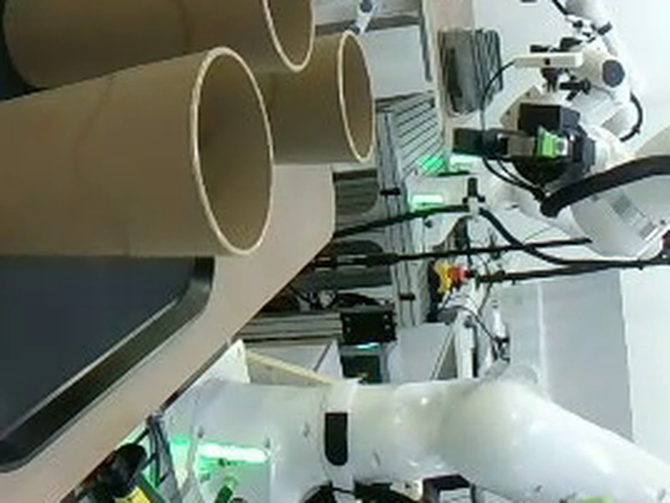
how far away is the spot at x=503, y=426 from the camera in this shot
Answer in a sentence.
The spot at x=503, y=426 has a depth from the camera of 85.3 centimetres.
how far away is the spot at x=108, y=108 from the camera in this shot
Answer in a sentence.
The spot at x=108, y=108 has a depth from the camera of 34.3 centimetres.
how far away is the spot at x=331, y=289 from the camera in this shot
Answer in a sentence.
The spot at x=331, y=289 has a depth from the camera of 253.1 centimetres.
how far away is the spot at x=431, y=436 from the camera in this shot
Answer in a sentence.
The spot at x=431, y=436 has a depth from the camera of 90.0 centimetres.
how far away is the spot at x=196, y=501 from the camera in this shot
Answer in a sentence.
The spot at x=196, y=501 has a depth from the camera of 91.5 centimetres.
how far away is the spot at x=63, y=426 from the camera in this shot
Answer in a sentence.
The spot at x=63, y=426 has a depth from the camera of 48.6 centimetres.
